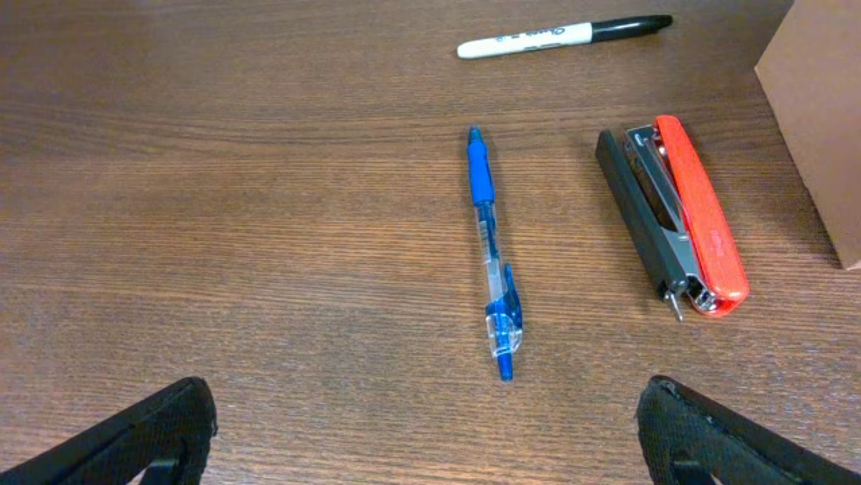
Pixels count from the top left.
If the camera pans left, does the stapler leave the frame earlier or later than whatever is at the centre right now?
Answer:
earlier
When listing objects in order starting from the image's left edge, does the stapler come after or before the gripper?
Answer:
after
